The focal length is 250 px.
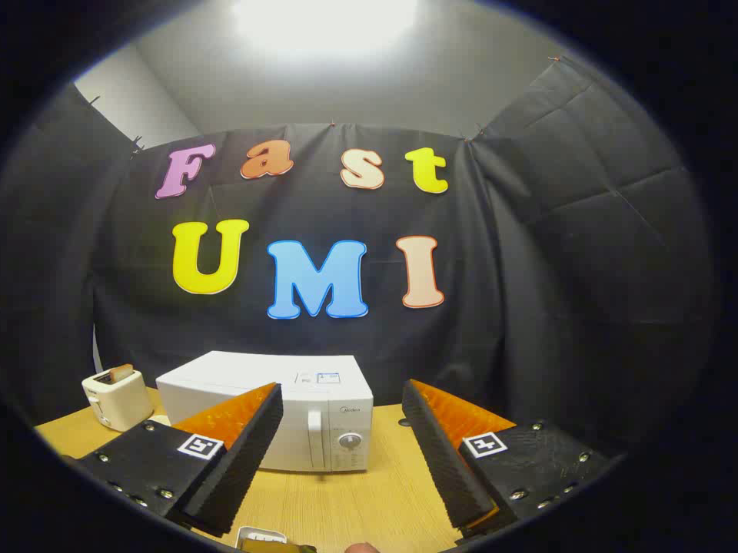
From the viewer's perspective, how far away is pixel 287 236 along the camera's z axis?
0.858 meters

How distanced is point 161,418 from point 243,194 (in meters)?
0.965

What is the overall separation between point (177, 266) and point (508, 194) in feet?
4.134

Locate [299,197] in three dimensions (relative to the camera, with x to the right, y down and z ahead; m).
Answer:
(-0.258, -0.351, 0.890)

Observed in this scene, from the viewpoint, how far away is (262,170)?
2.932 ft

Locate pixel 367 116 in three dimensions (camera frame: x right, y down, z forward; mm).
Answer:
(22, -1545, 1708)

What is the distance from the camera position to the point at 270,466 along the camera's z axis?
0.335 m

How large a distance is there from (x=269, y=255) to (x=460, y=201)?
77.6 cm

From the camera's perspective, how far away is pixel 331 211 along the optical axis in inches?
35.37

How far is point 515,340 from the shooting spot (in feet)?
2.294

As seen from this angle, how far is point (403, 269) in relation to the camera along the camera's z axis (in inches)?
35.03

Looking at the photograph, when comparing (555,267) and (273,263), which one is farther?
(273,263)

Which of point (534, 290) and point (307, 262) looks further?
point (307, 262)

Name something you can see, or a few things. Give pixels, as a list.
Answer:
- bright ceiling light [327, 19]
- slice [118, 374]

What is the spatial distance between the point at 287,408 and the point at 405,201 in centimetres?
88.8

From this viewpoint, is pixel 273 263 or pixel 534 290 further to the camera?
pixel 273 263

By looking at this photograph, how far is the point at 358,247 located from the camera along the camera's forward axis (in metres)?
0.888

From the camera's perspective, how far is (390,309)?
86.7 centimetres
